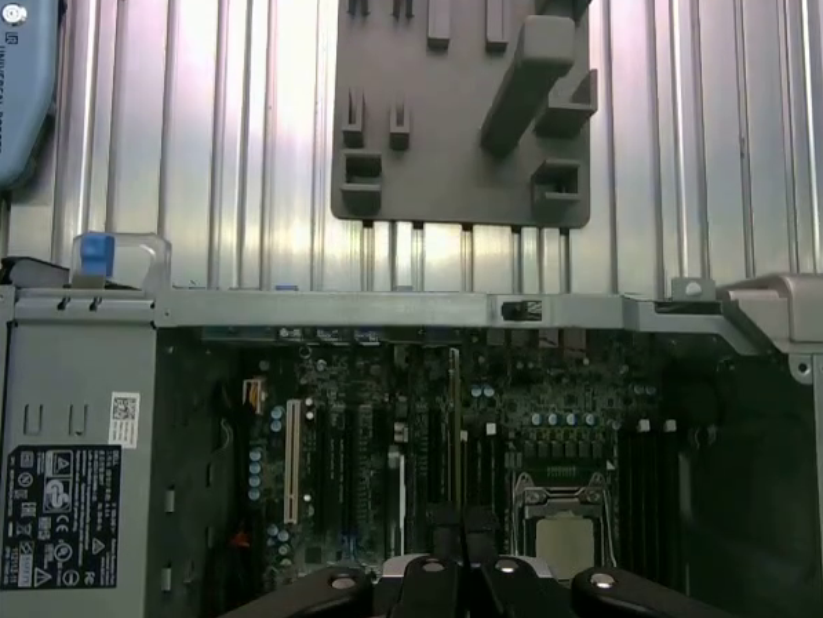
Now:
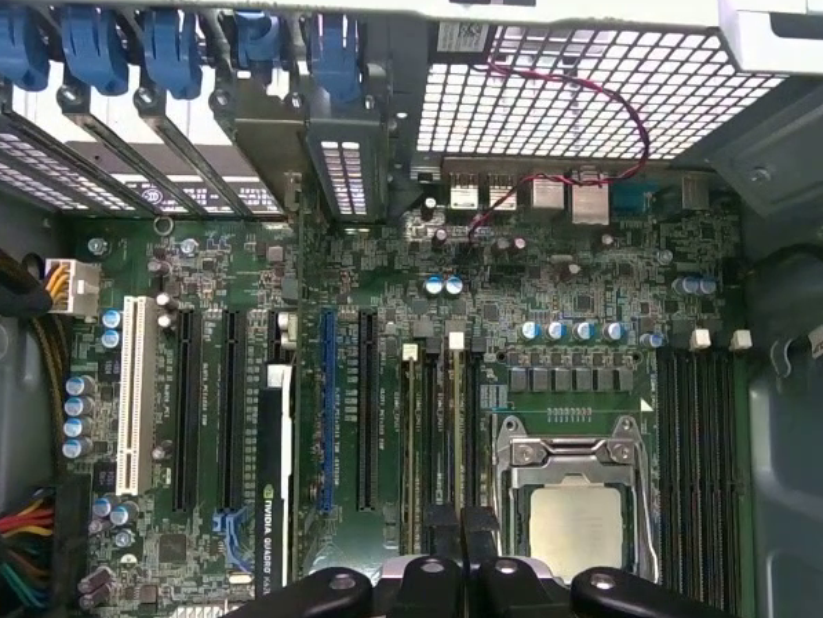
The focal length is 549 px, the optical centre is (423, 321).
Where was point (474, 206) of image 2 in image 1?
[502, 343]
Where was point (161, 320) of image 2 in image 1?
[308, 415]
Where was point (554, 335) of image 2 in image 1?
[552, 423]
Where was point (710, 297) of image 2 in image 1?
[652, 396]
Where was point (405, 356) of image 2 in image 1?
[461, 439]
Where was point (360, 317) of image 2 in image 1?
[430, 412]
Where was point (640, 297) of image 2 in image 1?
[607, 395]
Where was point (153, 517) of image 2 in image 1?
[301, 537]
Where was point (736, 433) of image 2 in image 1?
[669, 484]
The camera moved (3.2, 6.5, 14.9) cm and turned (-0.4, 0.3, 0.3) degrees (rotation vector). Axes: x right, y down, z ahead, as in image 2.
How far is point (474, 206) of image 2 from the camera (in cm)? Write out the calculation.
Same point in image 1: (502, 343)
Lens distortion: small
Corrected for the turn = (502, 343) rotated by (0.4, -0.3, -0.3) degrees = (499, 339)
Shift in y = 339 - 206 = 133 px
Pixels from centre = 339 - 321 = 18 px
Depth = (focal length · move down - pixels from centre · move ahead) / shift = (549 · 6.5 - 18 · 14.9) / 133 = (3568.5 - 268.2) / 133 = 3300.3 / 133 = 24.8 cm
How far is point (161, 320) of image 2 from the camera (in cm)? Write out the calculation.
Same point in image 1: (308, 415)
Lens distortion: small
Corrected for the turn = (308, 415) rotated by (0.4, -0.3, -0.3) degrees = (306, 412)
Shift in x = 306 - 161 = 145 px
Pixels from centre = 306 - 423 = -117 px
Depth = (focal length · move right - pixels from centre · move ahead) / shift = (549 · 3.2 - (-117) · 14.9) / 145 = (1756.8 - (-1743.3)) / 145 = 3500.1 / 145 = 24.1 cm
